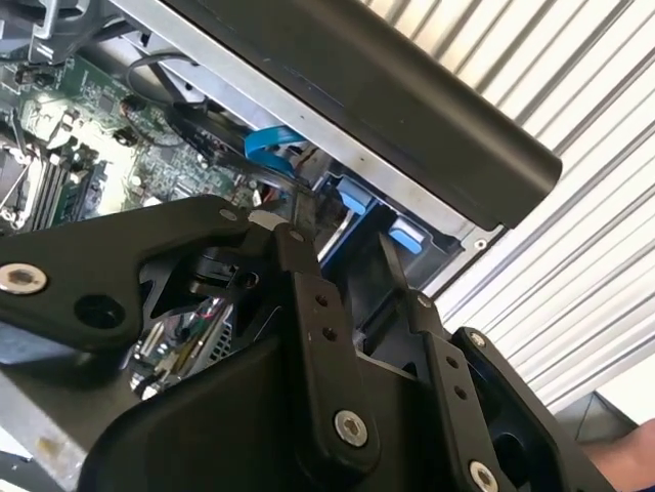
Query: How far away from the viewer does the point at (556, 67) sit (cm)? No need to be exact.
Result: 28 centimetres
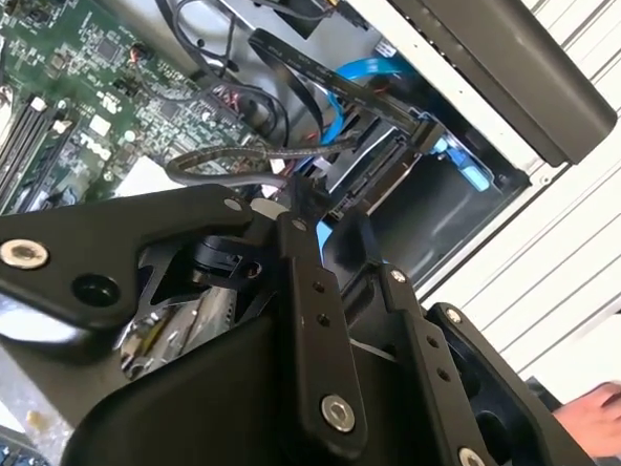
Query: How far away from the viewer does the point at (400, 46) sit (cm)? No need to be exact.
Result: 17 centimetres
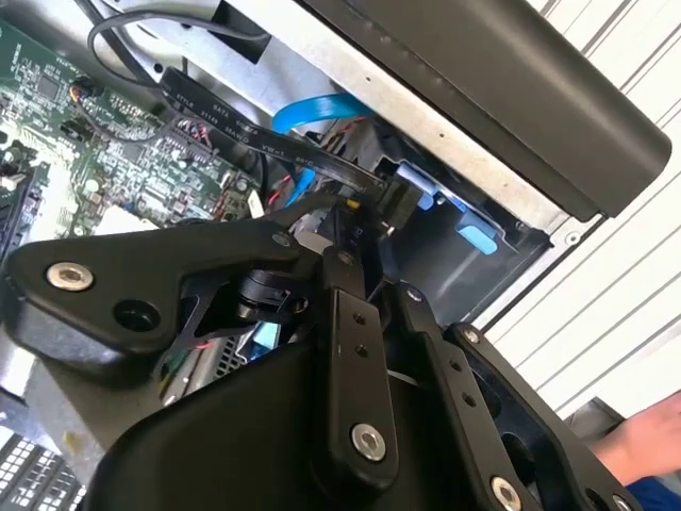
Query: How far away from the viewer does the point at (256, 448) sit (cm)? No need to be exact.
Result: 6 centimetres
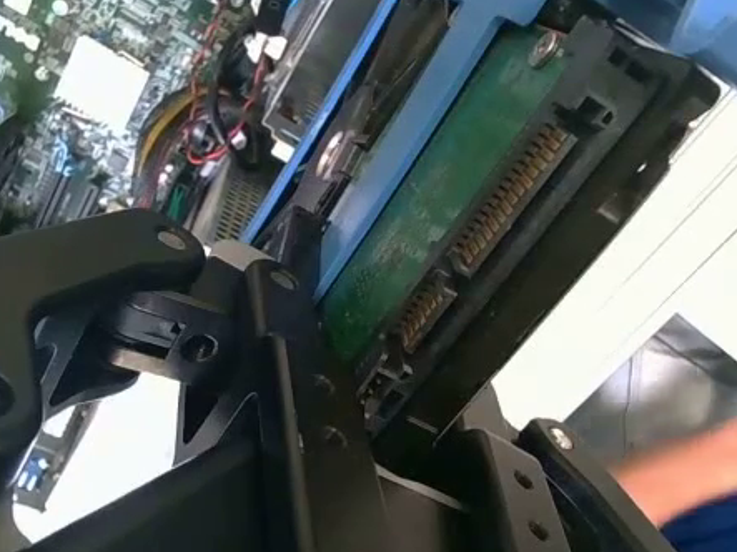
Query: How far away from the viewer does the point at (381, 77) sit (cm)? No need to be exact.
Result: 16 centimetres
